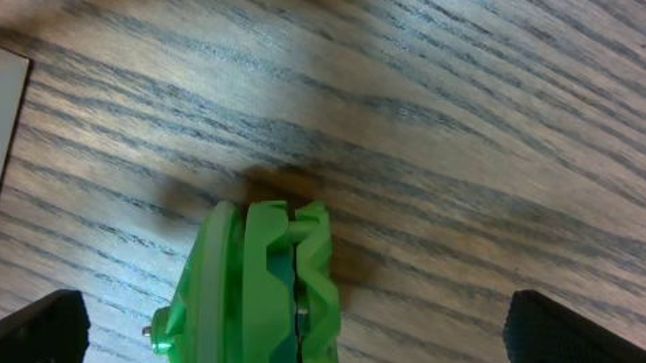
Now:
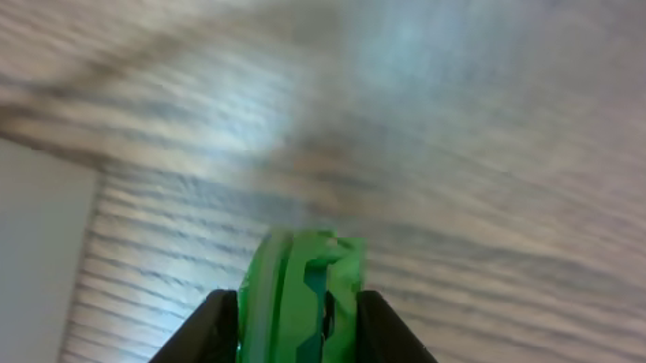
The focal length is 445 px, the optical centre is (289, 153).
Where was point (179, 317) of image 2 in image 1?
[137, 290]
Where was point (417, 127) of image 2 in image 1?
[536, 36]
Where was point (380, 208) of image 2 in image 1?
[456, 160]
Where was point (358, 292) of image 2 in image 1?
on the gripper
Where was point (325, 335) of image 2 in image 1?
on the gripper
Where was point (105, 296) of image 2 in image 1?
[32, 251]
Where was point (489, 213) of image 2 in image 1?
[622, 184]
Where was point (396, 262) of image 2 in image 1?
[467, 244]
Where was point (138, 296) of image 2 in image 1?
[79, 256]
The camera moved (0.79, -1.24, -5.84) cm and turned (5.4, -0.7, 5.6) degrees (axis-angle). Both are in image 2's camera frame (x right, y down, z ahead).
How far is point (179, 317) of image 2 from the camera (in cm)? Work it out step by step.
Same point in image 1: (137, 290)
Lens distortion: small
With the camera's turn undone = (137, 290) rotated by (-5.4, 0.7, -5.6) degrees = (154, 351)
Parallax in y = 351 − 317 = 34 px
Pixels from centre = 351 − 153 = 198 px
Depth = (focal length × move down − pixels from centre × move ahead) / parallax = (445 × (-1.24) − 198 × (-5.84)) / 34 = (-551.8 − (-1156.32)) / 34 = 604.52 / 34 = 17.8 cm
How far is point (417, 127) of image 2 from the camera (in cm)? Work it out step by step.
Same point in image 1: (536, 36)
Lens distortion: small
With the camera's turn undone = (536, 36) rotated by (-5.4, 0.7, -5.6) degrees = (527, 56)
Parallax in x = 527 − 417 = 110 px
Pixels from centre = 527 − 289 = 238 px
Depth = (focal length × move right − pixels from centre × move ahead) / parallax = (445 × 0.79 − 238 × (-5.84)) / 110 = (351.55 − (-1389.92)) / 110 = 1741.47 / 110 = 15.8 cm
